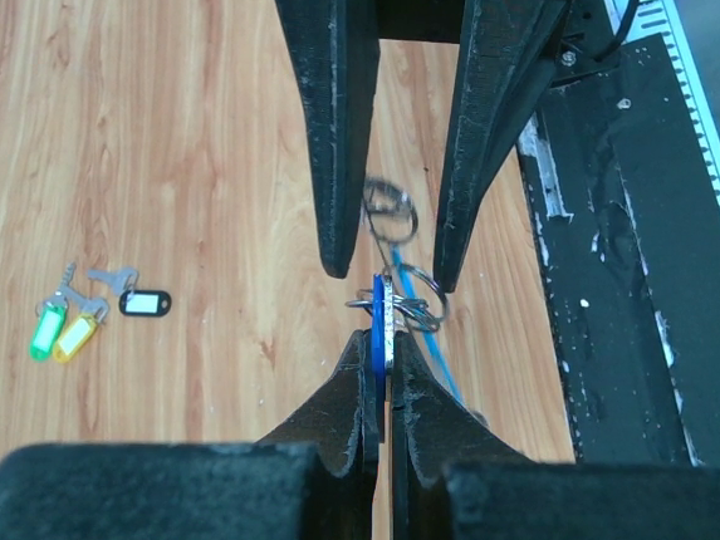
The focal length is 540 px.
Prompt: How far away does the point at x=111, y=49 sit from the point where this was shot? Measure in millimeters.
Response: Its depth is about 557 mm.

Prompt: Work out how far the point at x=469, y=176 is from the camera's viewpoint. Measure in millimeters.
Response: Estimated at 119 mm.

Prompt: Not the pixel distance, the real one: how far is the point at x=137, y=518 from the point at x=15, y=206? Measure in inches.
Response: Straight line: 23.3 in.

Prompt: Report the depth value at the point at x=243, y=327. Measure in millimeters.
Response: Approximately 421 mm.

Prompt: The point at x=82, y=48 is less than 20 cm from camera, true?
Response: No

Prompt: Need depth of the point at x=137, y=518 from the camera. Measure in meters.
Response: Depth: 0.033 m.

